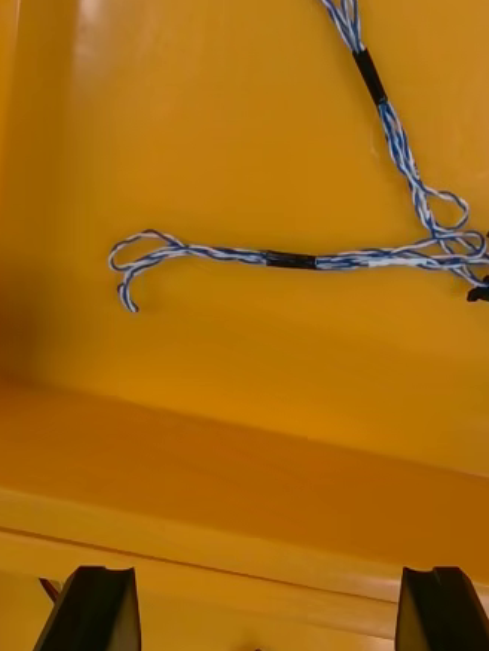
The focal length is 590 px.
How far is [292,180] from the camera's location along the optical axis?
22.1 centimetres

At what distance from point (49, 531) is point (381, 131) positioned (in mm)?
182

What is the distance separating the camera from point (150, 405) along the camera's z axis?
0.835 ft

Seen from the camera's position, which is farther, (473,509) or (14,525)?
(473,509)

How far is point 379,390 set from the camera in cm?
24.7

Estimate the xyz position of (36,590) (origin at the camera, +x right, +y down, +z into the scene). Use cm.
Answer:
(-9.9, 12.6, 28.8)

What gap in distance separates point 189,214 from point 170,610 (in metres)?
0.19

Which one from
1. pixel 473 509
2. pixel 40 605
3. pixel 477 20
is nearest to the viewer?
pixel 477 20

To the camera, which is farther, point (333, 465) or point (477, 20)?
point (333, 465)

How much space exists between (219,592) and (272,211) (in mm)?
138

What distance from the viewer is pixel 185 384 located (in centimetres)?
25.1

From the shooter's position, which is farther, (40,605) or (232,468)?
(40,605)

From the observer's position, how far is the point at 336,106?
21.1 centimetres

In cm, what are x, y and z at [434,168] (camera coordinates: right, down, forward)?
(7.2, -5.9, 21.6)

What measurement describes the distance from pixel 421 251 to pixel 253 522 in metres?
0.12

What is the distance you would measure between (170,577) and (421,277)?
144 mm

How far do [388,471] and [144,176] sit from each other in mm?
156

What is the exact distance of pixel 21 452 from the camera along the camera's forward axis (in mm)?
214

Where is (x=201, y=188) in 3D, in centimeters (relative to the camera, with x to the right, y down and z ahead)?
(-1.6, -5.3, 22.4)

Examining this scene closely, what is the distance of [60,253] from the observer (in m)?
0.24

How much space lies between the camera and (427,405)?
0.25 m

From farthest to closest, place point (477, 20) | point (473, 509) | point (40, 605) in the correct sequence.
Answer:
point (40, 605) > point (473, 509) > point (477, 20)

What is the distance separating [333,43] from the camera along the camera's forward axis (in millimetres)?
204
